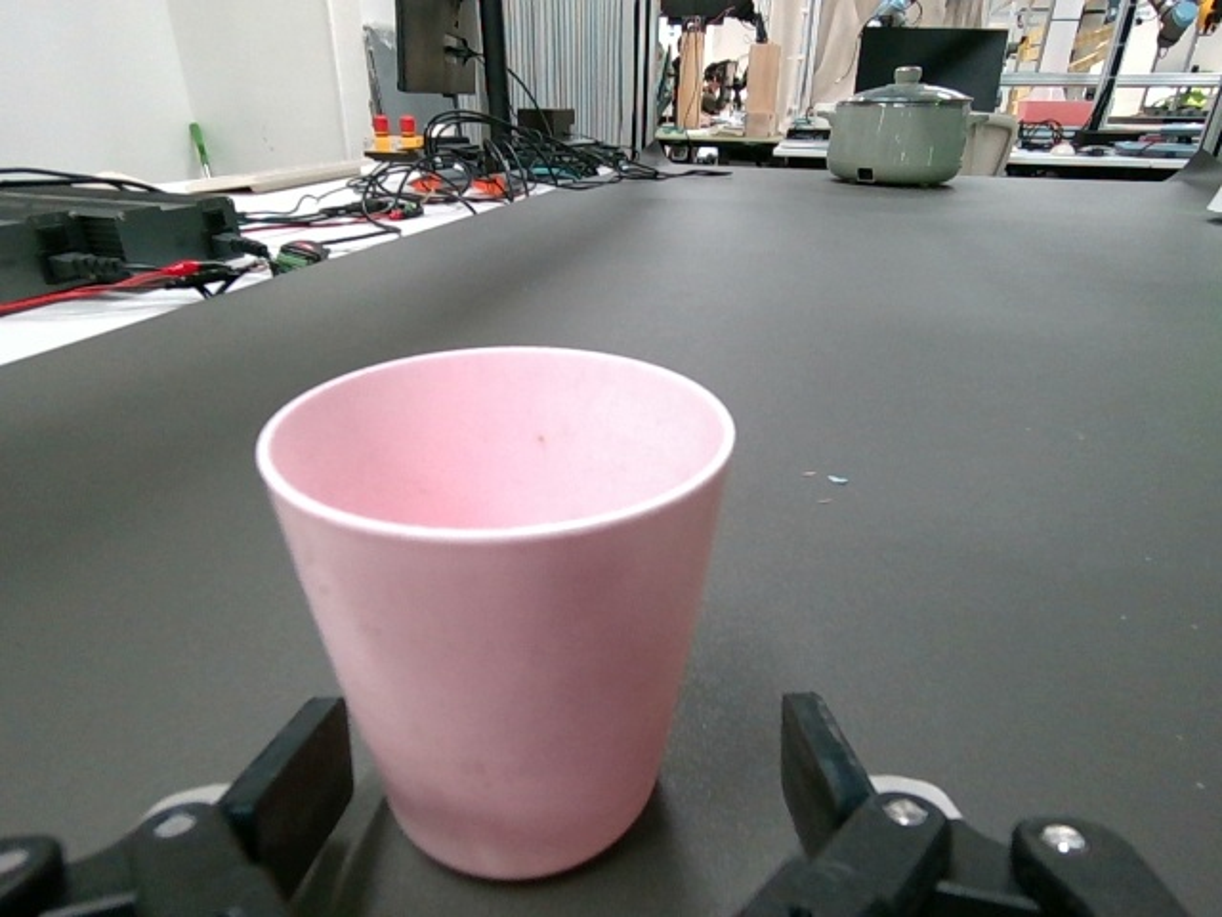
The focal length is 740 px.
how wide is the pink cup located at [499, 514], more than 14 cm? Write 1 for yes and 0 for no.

0

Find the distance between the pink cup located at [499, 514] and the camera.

163 mm

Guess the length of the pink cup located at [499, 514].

97 mm

